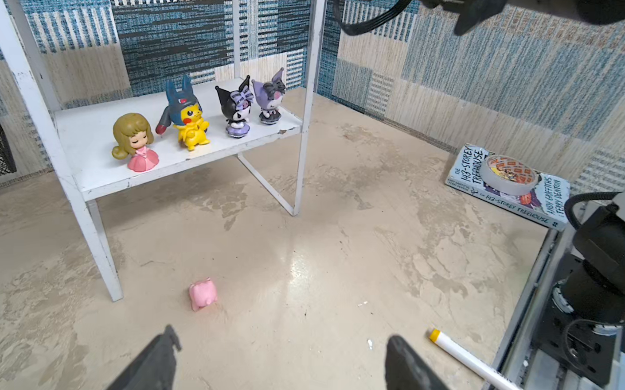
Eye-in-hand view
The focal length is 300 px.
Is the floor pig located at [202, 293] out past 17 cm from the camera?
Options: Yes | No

Yes

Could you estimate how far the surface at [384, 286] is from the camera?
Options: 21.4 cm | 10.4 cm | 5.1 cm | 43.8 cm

43.8 cm

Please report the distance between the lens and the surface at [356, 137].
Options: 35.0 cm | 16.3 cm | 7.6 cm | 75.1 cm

75.1 cm

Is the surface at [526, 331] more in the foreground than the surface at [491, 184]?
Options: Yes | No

Yes

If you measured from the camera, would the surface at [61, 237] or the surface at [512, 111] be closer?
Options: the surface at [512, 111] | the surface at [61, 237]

the surface at [61, 237]

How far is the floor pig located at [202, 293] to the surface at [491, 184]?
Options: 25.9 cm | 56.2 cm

56.2 cm

